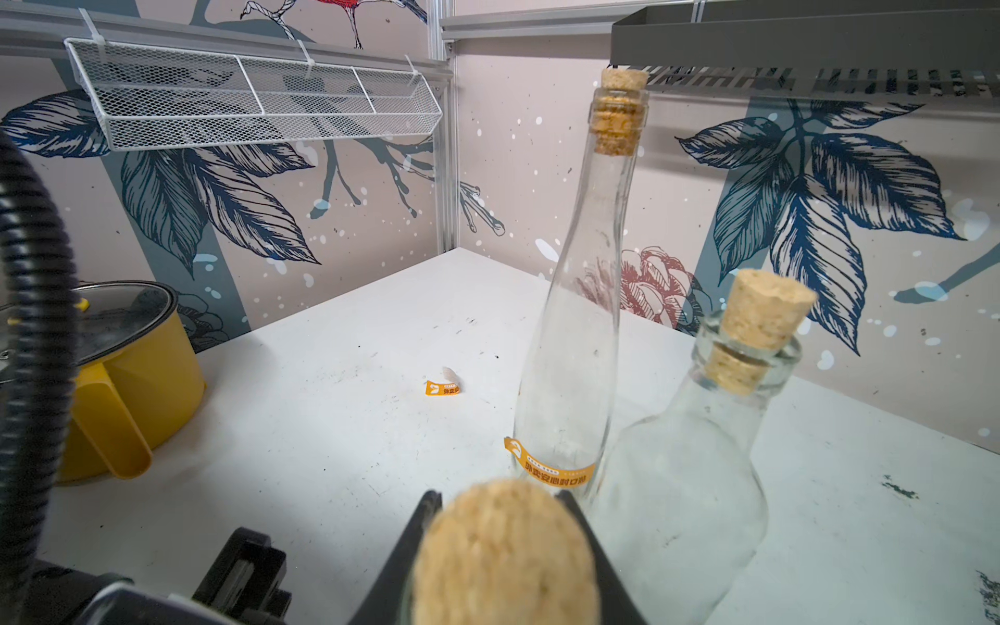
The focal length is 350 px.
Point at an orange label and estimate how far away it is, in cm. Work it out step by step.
Position in the image: (560, 478)
Endpoints: (514, 456), (589, 480)
Size in pixels = sqrt((589 - 514)**2 + (480 - 456)**2) = 79 px
True size ~ 5.9 cm
Distance = focal length * true size / size in pixels = 350 * 5.9 / 79 = 26.1 cm
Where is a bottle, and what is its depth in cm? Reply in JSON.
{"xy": [675, 502], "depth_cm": 13.8}
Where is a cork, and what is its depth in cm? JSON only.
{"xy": [769, 304], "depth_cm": 10.6}
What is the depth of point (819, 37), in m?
0.303
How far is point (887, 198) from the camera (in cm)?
42.7
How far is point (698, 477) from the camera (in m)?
0.134
